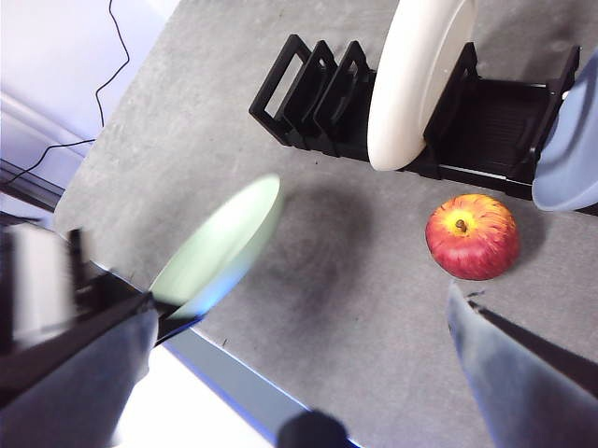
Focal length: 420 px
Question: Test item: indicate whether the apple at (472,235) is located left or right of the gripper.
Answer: Right, I think.

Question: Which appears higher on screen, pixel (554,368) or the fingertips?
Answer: In the picture, the fingertips appear higher than pixel (554,368).

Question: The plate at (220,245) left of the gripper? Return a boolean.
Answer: true

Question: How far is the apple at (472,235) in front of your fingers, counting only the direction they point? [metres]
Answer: About 0.197m along the axis.

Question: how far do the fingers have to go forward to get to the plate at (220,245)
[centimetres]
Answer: 30.4cm.

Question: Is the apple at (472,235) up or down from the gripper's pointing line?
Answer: Shift down.

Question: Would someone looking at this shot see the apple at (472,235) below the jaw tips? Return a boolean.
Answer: False.

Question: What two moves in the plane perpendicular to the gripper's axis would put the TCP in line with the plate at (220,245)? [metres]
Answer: Move the gripper 0.094m left and 0.118m down.

